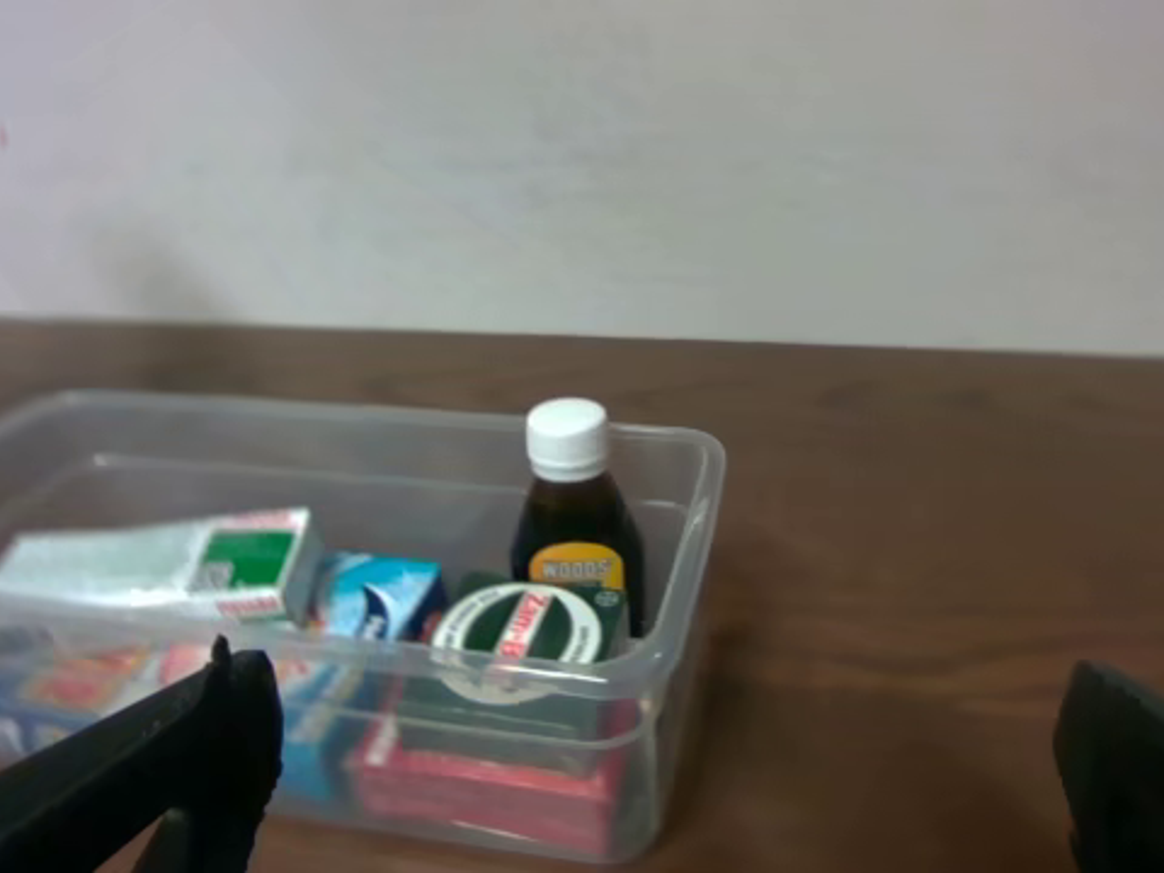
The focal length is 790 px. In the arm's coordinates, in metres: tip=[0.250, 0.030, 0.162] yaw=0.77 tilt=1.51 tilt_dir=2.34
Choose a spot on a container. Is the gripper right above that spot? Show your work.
Container: at (100, 459)
Spot straight below the gripper: below the image
Error right in the image ≈ -0.274 m
Error up in the image ≈ 0.249 m
Image right, in the arm's axes = (cos(yaw), sin(yaw)) = (cos(0.77), sin(0.77)) = (0.718, 0.696)
Image up, in the arm's axes = (-sin(yaw), cos(yaw)) = (-0.696, 0.718)
Move = error right × image right + error up × image up = -0.274 × (0.718, 0.696) + 0.249 × (-0.696, 0.718) = (-0.370, -0.012) m
New position = tip + move = (0.250, 0.030) + (-0.370, -0.012) = (-0.120, 0.018) m
Length of the move = √((-0.370)² + (-0.012)²) = 0.370 m
Lined up (within 0.02 m)? 0.370 ≥ 0.02, so no
